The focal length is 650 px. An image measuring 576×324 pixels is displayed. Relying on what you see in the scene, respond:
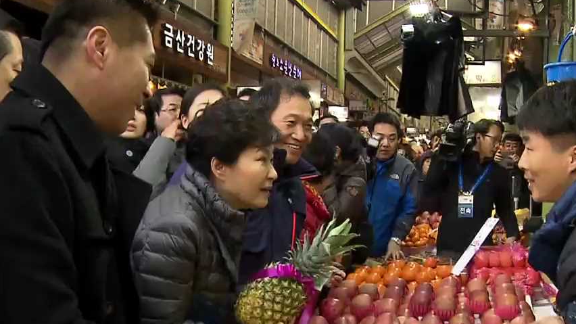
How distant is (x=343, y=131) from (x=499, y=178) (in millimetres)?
1335

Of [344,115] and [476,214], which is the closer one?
[476,214]

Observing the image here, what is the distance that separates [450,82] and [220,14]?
26.7 ft

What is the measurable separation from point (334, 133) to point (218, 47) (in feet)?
26.3

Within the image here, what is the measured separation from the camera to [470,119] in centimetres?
1262

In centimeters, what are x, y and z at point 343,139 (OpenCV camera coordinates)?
(35, -14, 404)

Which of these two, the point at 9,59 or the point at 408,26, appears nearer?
the point at 9,59

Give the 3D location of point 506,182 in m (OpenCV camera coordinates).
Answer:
(1.57, 0.14, 4.62)

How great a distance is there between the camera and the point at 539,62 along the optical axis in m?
10.7

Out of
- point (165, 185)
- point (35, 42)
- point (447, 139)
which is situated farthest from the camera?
point (447, 139)

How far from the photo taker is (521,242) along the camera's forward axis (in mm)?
4985

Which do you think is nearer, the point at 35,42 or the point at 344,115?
the point at 35,42

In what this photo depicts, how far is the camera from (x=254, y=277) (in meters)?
2.24

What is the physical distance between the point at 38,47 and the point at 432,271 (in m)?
2.59

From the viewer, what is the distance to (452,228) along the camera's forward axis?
15.0ft

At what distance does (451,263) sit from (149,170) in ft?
6.55

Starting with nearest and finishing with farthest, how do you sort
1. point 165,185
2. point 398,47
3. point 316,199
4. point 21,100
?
point 21,100, point 165,185, point 316,199, point 398,47

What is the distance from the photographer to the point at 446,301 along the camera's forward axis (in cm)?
281

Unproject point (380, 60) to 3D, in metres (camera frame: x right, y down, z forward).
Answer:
(3.30, -3.59, 23.15)

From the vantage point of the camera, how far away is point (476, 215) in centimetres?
454

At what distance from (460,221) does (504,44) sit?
9.11 metres

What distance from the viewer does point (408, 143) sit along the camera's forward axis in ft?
40.2

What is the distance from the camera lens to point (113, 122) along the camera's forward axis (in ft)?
4.71
